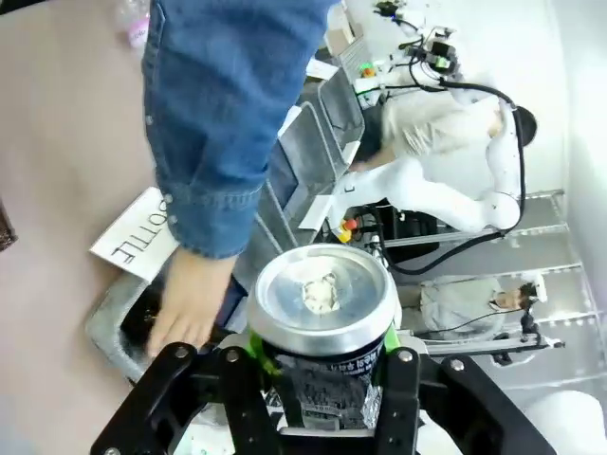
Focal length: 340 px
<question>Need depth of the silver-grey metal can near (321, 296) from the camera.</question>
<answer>Roughly 11.5 cm</answer>
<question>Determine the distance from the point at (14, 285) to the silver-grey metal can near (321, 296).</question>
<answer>Roughly 35.3 cm</answer>
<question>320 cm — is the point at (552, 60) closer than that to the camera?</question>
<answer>Yes</answer>
